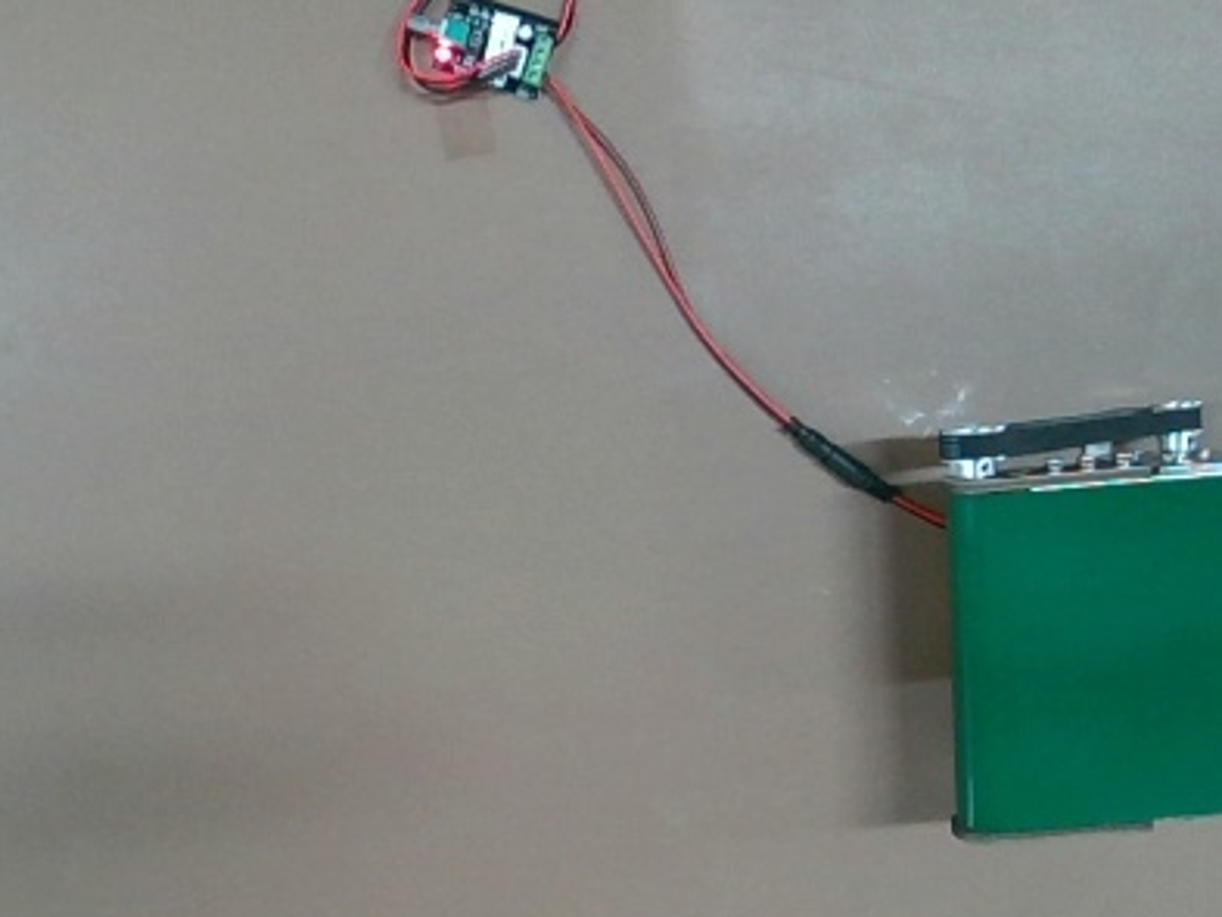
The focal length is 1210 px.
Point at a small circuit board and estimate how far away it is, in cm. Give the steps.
Position in the image: (489, 35)
Endpoints: (439, 28), (549, 63)
Size in pixels = sqrt((549 - 439)^2 + (63 - 28)^2) = 115 px
Real size ≈ 5.0 cm
Distance from the camera = focal length * real size / size in pixels = 1210 * 5.0 / 115 = 52.6 cm
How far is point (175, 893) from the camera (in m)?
0.600
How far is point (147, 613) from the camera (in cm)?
57.9
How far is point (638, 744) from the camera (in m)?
0.583
